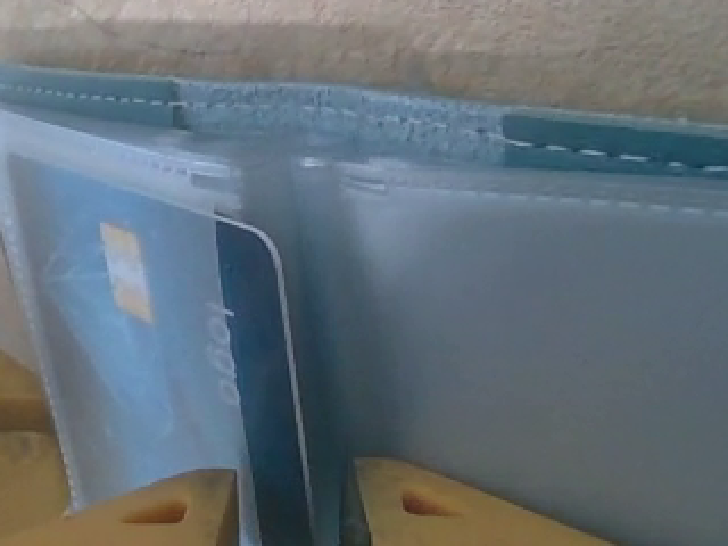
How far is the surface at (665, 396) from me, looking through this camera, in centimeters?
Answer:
7.0cm.
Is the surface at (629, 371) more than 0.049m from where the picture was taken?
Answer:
Yep.
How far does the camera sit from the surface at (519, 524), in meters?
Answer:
0.080m.
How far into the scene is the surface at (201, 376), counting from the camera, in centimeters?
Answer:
9.7cm.
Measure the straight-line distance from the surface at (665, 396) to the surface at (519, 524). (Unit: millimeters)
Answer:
18mm.
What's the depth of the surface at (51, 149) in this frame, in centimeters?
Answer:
10.2cm.
